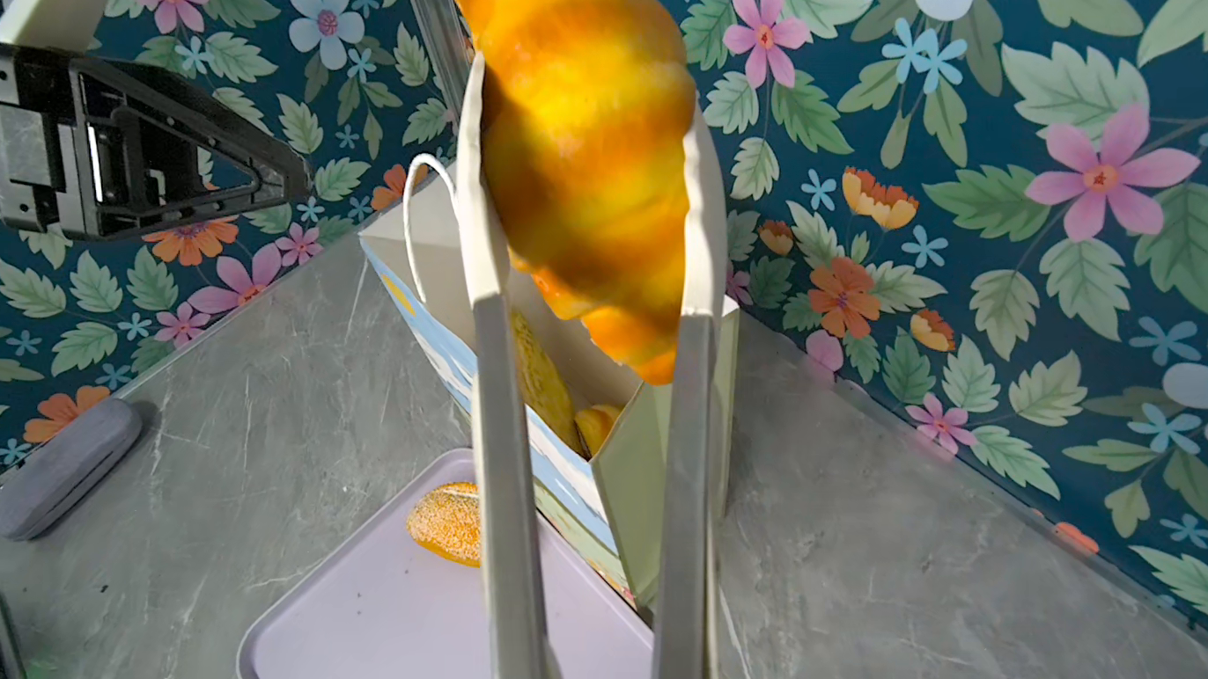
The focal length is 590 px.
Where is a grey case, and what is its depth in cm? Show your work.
Location: (78, 456)
Edge pixels: (40, 447), (86, 493)
Span in the image = √((86 - 40)² + (493 - 447)²) = 65 px
Real span ≈ 6.3 cm
Distance = focal length · real span / span in the image = 590 · 6.3 / 65 = 57.2 cm
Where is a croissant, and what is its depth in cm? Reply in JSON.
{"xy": [589, 100], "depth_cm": 12.2}
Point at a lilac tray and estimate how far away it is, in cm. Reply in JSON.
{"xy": [366, 675], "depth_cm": 49.8}
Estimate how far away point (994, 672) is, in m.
0.444
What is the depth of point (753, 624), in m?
0.482
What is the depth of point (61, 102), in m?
0.241
